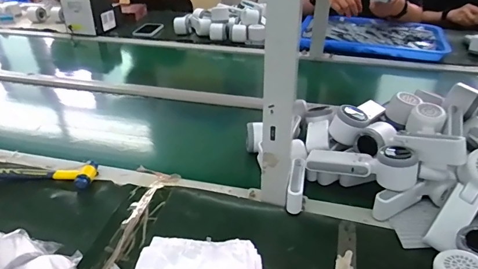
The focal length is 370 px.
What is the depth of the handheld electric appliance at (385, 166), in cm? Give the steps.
Edges: (306, 168), (419, 168)
Physical span ≈ 17.9 cm
Span in the image = 419 - 306 = 113 px
Depth = focal length * physical span / span in the image = 370 * 17.9 / 113 = 58.6 cm
